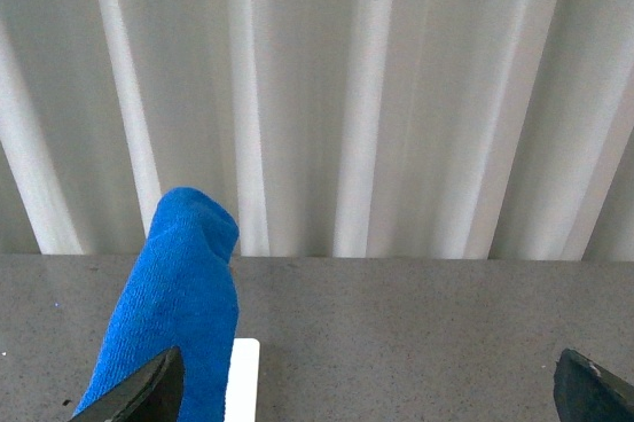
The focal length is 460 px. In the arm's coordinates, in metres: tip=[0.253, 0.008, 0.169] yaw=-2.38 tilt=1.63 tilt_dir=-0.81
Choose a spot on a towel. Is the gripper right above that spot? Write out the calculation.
Towel: pixel (180, 334)
Spot straight below the gripper: below the image
Offset right in the image ≈ -0.067 m
Offset up in the image ≈ 0.080 m
Image right, in the arm's axes = (cos(yaw), sin(yaw)) = (cos(-2.38), sin(-2.38)) = (-0.724, -0.690)
Image up, in the arm's axes = (-sin(yaw), cos(yaw)) = (0.690, -0.724)
Move = offset right × image right + offset up × image up = -0.067 × (-0.724, -0.690) + 0.080 × (0.690, -0.724) = (0.104, -0.012) m
Target = tip + move = (0.253, 0.008) + (0.104, -0.012) = (0.357, -0.004) m
Distance to move = √(0.104² + (-0.012)²) = 0.105 m
Lined up (within 0.02 m)? 0.105 ≥ 0.02, so no
